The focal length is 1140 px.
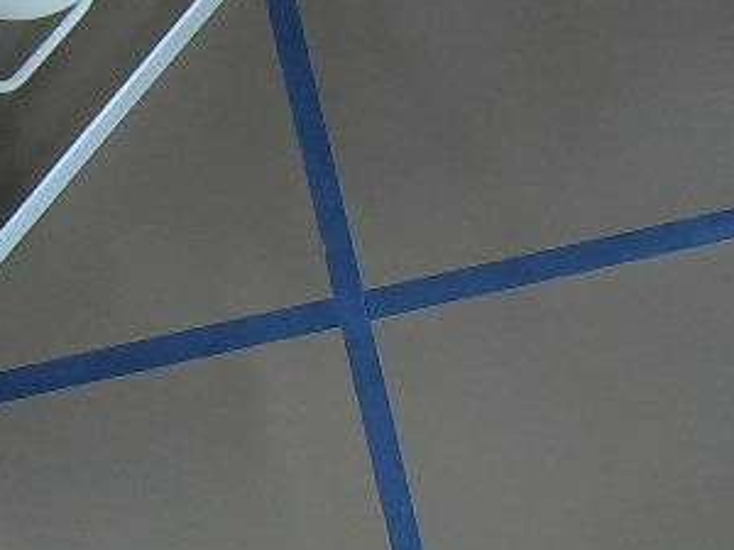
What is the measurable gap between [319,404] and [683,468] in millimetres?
124

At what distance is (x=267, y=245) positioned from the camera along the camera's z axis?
15.15 inches

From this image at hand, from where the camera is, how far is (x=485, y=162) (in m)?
0.384

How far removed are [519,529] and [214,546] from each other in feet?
0.329

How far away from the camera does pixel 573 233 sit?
380mm

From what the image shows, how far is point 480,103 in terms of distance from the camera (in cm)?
38.7

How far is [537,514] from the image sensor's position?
1.212 ft

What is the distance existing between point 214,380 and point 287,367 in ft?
0.079

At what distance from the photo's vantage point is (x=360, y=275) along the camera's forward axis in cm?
38.2

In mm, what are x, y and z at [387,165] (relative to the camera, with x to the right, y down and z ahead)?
(7, -36, 386)

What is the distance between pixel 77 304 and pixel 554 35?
0.595ft

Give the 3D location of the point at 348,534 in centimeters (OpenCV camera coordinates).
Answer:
(-0.6, 8.5, 37.2)

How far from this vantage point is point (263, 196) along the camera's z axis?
1.269 feet

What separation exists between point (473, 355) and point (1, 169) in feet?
0.541

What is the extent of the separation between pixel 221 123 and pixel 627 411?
0.542 ft

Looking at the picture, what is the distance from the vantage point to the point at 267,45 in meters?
0.393

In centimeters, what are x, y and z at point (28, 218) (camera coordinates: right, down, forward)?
(-10.8, -1.7, 38.7)

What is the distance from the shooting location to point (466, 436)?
0.374m
